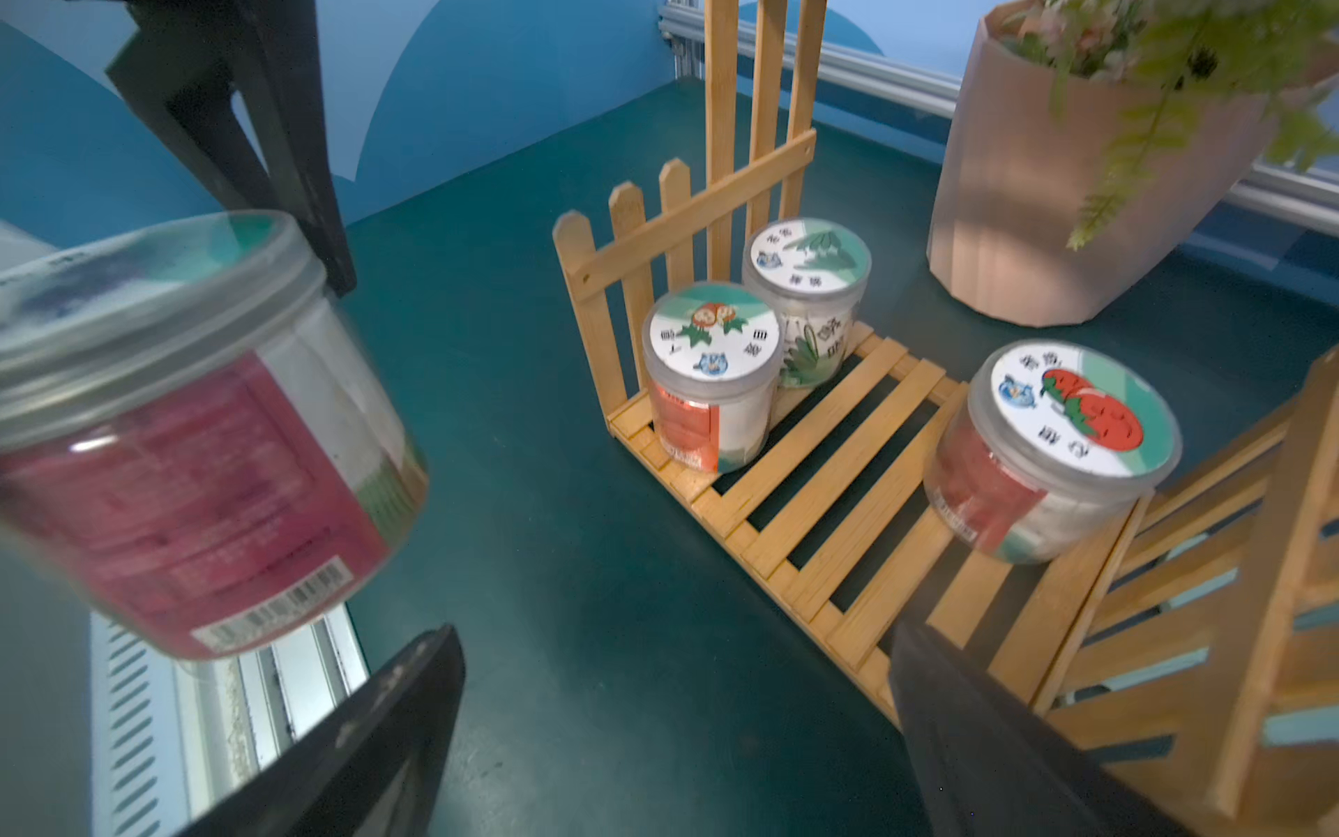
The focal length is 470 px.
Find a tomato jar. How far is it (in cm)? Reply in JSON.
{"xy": [713, 333], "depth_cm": 28.1}
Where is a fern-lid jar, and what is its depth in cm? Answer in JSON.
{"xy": [806, 259], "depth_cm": 32.0}
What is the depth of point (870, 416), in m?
0.348
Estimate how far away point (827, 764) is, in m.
0.237
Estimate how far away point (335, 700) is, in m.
0.267
